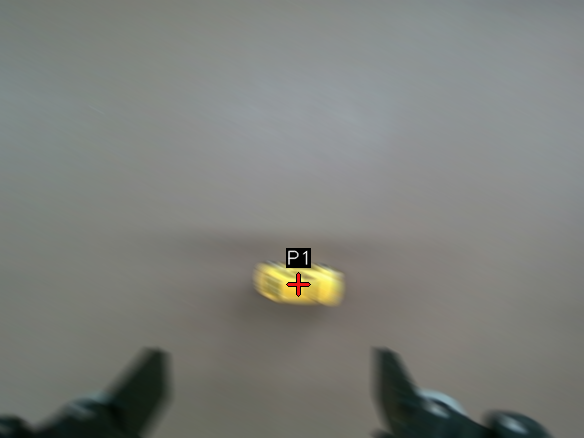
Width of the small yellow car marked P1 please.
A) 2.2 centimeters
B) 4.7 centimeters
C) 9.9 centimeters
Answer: B)
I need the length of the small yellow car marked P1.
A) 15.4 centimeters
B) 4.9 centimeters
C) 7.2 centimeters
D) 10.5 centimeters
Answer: D)
